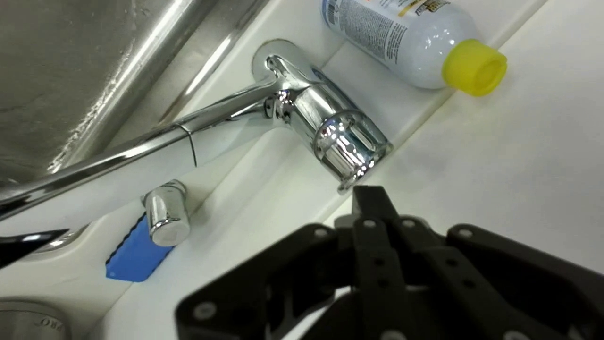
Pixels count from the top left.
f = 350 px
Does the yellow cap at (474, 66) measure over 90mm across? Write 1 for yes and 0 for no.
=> 0
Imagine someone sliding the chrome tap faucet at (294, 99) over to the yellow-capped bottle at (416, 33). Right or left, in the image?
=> right
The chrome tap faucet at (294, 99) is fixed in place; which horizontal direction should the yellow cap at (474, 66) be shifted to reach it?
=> left
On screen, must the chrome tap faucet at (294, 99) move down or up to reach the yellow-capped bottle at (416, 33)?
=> up
